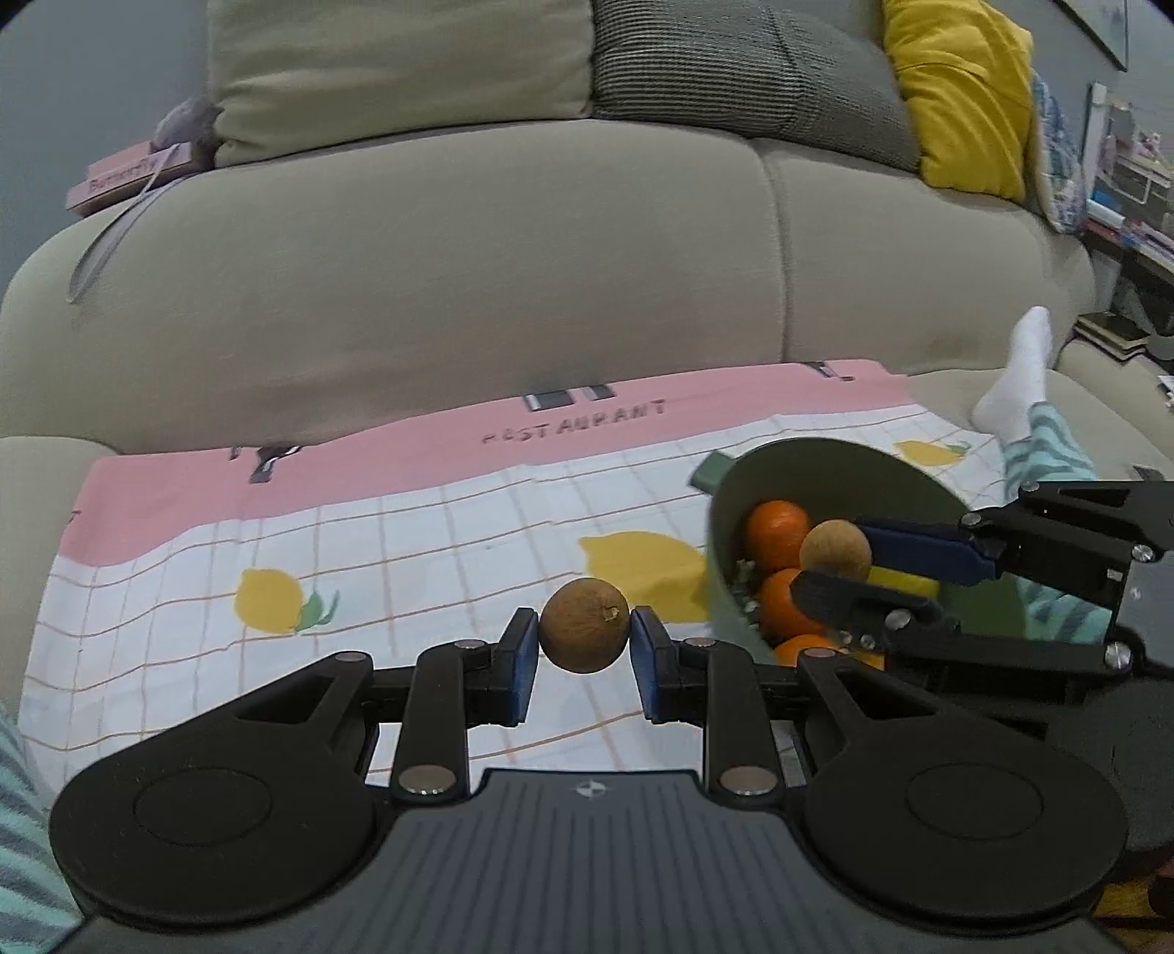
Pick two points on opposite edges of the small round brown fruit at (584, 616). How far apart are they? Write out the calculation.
True size ≈ 2.7 cm
Edge pixels: (584, 577), (584, 674)
Apparent size = 674 - 577 = 97 px
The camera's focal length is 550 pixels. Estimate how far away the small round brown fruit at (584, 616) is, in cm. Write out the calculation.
Depth = focal length * true size / apparent size = 550 * 2.7 / 97 = 15.3 cm
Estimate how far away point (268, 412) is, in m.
0.452
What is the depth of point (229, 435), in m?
0.445
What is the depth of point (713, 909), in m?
0.038
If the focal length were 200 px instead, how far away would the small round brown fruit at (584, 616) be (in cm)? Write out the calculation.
Depth = focal length * true size / apparent size = 200 * 2.7 / 97 = 5.6 cm
